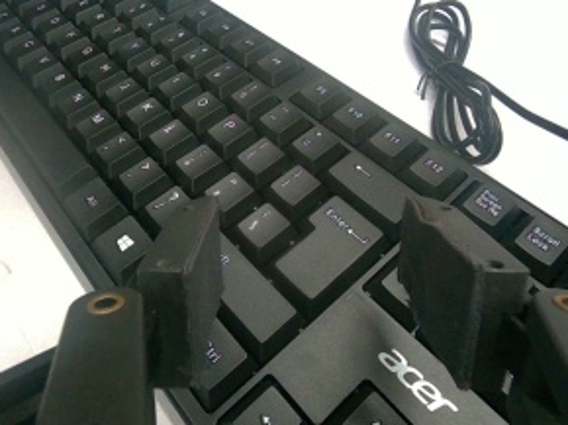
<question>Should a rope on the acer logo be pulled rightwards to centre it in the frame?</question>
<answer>no</answer>
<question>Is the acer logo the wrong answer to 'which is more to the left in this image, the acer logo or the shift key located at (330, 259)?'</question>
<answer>yes</answer>
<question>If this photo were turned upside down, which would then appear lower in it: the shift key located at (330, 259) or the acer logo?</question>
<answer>the shift key</answer>
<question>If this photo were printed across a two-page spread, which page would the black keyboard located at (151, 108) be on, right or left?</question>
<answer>left</answer>
